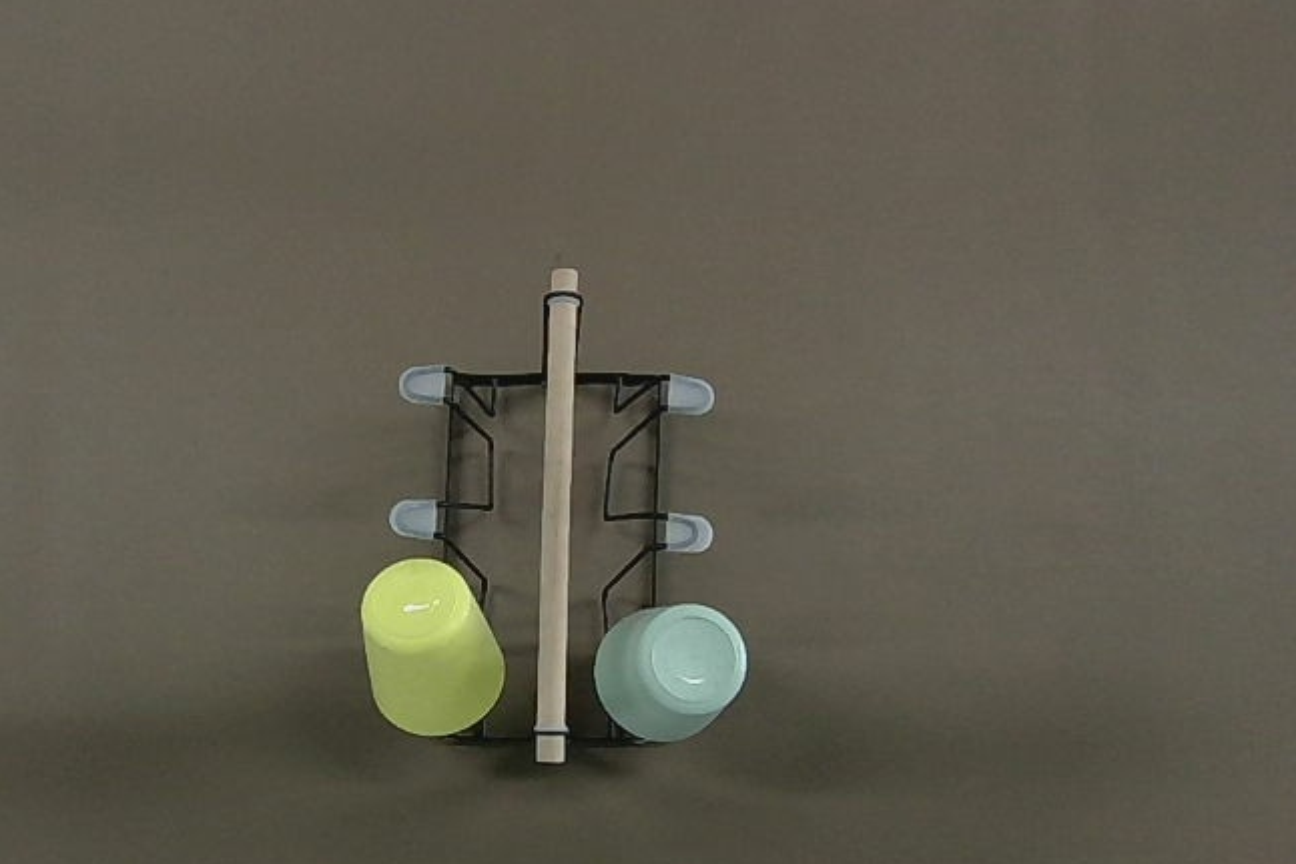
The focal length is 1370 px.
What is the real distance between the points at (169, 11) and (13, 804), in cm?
51.6
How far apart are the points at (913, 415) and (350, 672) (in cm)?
39.0
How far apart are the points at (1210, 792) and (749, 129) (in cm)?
50.6
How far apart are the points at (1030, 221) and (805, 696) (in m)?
0.339
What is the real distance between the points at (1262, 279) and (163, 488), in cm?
71.2
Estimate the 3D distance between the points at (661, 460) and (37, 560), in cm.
39.5
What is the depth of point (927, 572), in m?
0.853
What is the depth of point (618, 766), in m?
0.843
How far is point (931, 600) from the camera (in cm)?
85.3
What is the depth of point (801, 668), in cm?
84.9
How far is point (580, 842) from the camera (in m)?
0.839
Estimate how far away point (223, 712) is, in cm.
84.8
